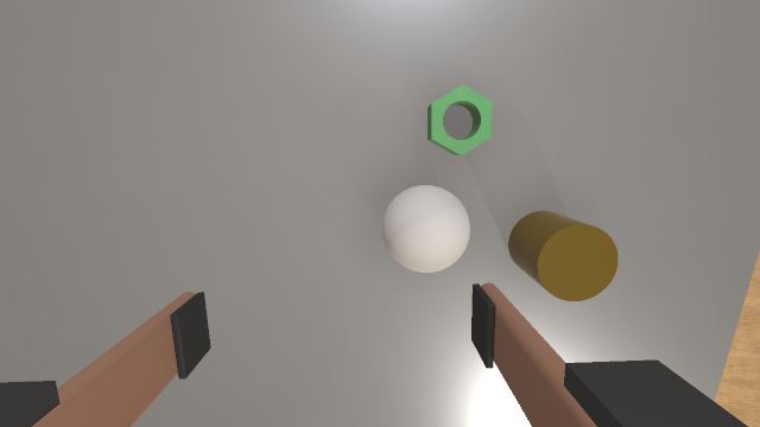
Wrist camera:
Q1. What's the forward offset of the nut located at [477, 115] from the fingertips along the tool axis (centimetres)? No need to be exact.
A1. About 14 centimetres, forward only.

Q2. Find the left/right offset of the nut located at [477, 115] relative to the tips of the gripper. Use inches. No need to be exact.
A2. 3 inches to the right or so.

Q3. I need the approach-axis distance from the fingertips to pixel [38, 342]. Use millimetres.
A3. Close to 159 millimetres.

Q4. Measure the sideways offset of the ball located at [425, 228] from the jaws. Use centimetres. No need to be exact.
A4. That's 4 centimetres to the right.

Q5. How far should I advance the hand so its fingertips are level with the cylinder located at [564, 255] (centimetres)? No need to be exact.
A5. Close to 10 centimetres.

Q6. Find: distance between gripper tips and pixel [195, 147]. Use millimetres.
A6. 200 millimetres, roughly.

